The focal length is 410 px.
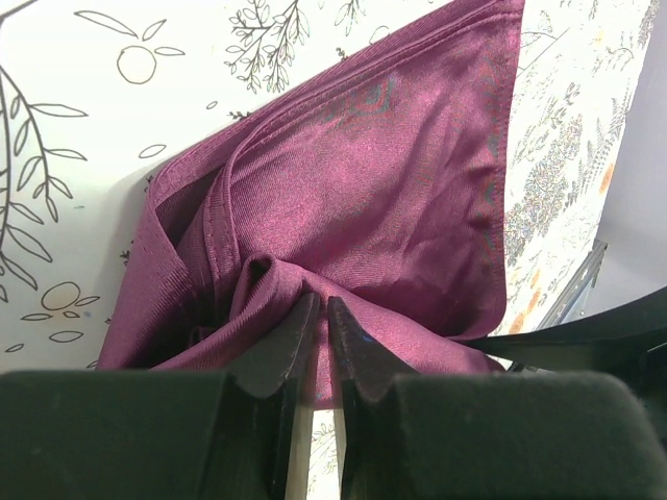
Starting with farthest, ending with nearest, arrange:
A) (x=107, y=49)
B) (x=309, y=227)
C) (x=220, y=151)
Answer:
(x=309, y=227), (x=220, y=151), (x=107, y=49)

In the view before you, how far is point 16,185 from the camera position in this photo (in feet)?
0.268

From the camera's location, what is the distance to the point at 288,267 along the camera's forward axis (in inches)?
5.39

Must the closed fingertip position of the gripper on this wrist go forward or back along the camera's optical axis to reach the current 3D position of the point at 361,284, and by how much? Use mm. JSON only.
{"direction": "forward", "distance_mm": 32}

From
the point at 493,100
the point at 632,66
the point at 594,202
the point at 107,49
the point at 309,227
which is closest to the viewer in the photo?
the point at 107,49

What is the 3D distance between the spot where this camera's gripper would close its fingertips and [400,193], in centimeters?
6.4

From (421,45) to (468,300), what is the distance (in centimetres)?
17.2

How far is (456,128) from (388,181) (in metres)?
0.055

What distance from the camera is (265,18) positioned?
0.106 meters

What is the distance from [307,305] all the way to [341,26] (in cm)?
8.7

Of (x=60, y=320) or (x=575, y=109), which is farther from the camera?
(x=575, y=109)

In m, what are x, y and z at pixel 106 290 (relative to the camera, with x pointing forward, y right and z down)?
(0.102, -0.055, 0.009)

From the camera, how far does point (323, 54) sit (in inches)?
4.87

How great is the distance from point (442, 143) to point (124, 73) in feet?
0.468

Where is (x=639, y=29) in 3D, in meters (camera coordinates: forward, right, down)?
(0.348, 0.270, -0.193)

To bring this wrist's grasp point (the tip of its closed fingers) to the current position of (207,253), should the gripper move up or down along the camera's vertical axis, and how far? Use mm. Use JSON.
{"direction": "up", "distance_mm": 18}

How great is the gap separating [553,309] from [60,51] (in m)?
0.557

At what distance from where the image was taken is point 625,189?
0.515 metres

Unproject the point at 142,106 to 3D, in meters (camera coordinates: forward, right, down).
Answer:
(0.093, -0.042, -0.034)

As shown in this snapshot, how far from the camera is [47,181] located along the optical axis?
85 millimetres

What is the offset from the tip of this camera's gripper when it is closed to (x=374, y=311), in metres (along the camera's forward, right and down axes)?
(0.030, 0.023, 0.008)

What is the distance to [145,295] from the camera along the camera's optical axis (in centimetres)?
10.4

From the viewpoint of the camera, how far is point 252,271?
126 millimetres

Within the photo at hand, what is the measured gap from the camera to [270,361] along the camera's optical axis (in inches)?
3.31

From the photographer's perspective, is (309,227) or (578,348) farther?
(578,348)

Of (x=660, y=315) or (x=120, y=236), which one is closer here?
(x=120, y=236)

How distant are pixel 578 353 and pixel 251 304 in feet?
0.629
